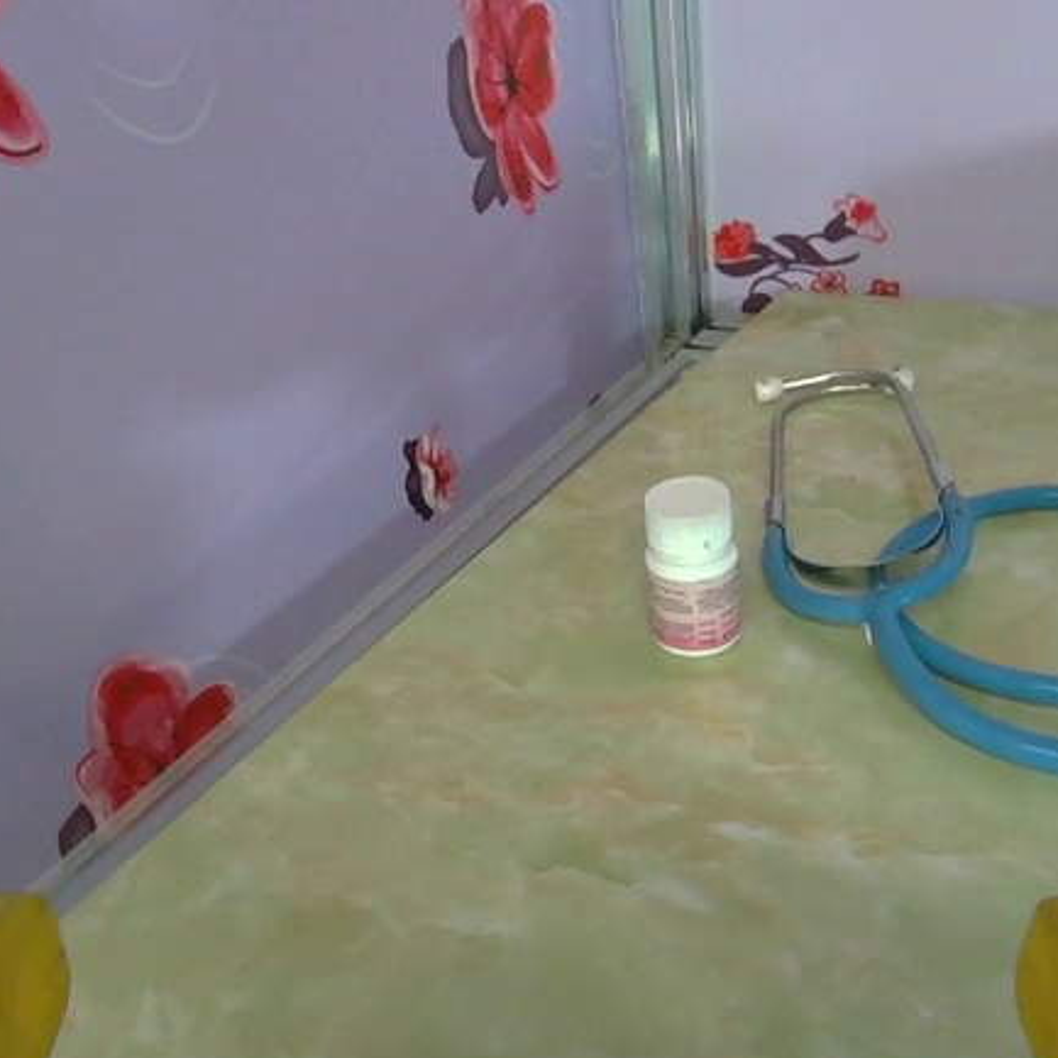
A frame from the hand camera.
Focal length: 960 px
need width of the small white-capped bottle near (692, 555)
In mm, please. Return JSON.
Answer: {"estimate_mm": 27}
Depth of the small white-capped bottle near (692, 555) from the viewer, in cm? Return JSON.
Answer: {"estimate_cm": 28.1}
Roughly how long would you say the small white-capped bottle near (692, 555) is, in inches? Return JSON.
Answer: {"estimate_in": 2.2}
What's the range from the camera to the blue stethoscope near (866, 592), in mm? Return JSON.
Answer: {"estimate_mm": 308}
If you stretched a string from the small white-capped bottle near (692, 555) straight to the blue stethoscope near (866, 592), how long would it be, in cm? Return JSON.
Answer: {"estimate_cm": 6.7}
